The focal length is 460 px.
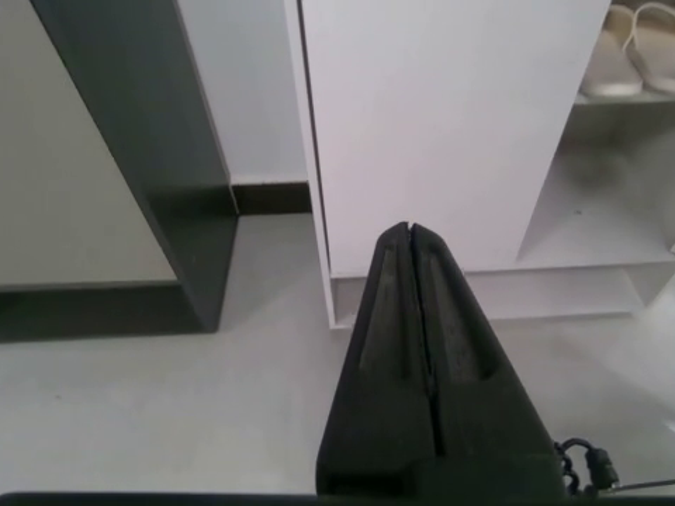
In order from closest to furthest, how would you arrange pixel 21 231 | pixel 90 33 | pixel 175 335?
pixel 90 33 < pixel 21 231 < pixel 175 335

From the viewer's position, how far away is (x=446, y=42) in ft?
1.134

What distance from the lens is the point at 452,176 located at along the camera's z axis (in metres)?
0.445

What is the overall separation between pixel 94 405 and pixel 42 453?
0.074 m

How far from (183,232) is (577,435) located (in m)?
0.552

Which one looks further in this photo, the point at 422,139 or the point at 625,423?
the point at 625,423

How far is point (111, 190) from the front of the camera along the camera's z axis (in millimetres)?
467

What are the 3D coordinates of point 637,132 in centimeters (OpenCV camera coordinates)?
(43.2, -17.3, 62.6)

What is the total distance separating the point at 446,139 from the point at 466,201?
8.5 cm

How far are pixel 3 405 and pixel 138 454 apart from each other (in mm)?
207

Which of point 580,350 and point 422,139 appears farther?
point 580,350

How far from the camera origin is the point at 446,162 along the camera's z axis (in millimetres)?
432

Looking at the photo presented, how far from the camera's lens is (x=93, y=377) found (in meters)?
0.649

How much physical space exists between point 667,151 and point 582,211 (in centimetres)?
12.6

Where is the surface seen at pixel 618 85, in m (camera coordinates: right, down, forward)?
(0.272, -0.163, 0.425)

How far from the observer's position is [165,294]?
70.3 cm

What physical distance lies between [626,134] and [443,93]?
441 millimetres

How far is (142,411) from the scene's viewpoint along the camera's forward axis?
2.014 feet

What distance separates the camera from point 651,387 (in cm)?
58.0

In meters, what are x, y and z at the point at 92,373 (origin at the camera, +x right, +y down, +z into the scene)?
(-0.335, 0.166, 0.652)

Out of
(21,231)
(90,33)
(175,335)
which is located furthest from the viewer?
(175,335)

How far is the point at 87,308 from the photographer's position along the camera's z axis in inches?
27.57

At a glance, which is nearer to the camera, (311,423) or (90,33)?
(90,33)
